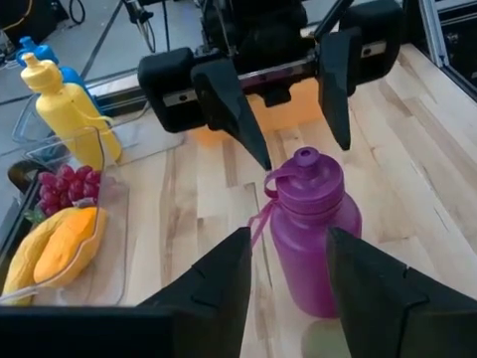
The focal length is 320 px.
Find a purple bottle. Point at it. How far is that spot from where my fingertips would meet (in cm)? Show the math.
Where the fingertips would meet: at (291, 238), depth ≈ 11.0 cm
Purple bottle: at (312, 207), depth ≈ 20.7 cm
Forward = object depth - fingertip depth = 20.7 - 11.0 = 9.7 cm
Right of the fingertips ≈ 2.3 cm
Down from the fingertips ≈ -0.3 cm
Total distance = √(forward² + right² + down²) = √(9.7² + 2.3² + (-0.3)²) = 10.0 cm
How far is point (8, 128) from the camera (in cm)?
264.1
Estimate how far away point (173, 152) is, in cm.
55.9
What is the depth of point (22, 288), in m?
0.378
